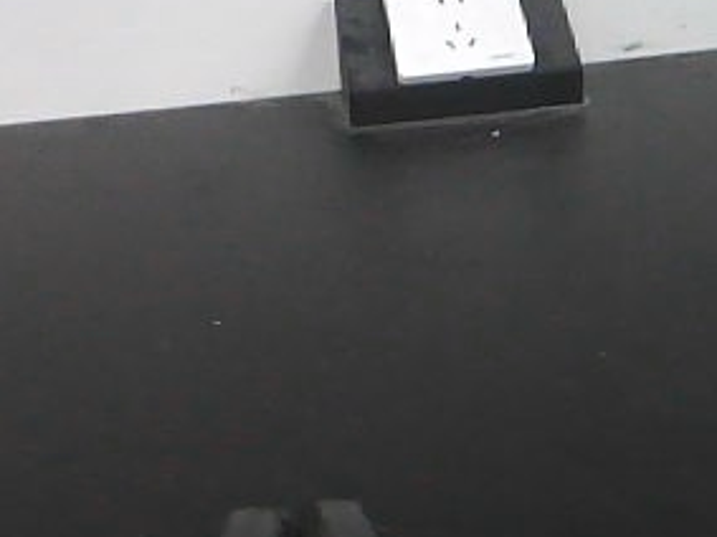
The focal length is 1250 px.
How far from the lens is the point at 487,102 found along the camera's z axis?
79.1cm

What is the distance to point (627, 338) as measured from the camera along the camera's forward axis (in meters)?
0.51

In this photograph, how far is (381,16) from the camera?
82.2cm

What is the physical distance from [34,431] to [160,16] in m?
0.44

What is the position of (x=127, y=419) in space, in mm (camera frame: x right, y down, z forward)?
(-88, 58, 475)

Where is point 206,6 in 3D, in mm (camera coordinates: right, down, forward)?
(-103, -179, 844)

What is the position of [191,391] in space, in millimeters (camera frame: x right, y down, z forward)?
(-66, 49, 491)

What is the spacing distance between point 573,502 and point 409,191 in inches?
11.73

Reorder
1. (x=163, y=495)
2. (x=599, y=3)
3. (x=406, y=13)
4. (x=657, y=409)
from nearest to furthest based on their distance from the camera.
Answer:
(x=163, y=495) → (x=657, y=409) → (x=406, y=13) → (x=599, y=3)

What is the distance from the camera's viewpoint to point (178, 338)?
534mm

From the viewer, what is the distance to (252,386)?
492 millimetres

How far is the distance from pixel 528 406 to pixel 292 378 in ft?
0.31

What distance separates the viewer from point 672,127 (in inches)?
29.15

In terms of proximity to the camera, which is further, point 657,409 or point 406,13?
point 406,13

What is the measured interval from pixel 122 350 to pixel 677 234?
10.48 inches

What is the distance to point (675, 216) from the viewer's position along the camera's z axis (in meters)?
0.62

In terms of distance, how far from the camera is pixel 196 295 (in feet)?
1.88

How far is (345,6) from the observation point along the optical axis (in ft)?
2.73

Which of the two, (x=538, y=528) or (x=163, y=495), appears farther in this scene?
(x=163, y=495)

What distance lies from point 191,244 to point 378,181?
0.12m

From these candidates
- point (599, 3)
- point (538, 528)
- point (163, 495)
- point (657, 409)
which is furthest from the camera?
point (599, 3)

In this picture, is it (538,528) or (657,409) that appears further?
(657,409)

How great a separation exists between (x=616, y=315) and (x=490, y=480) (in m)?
0.13
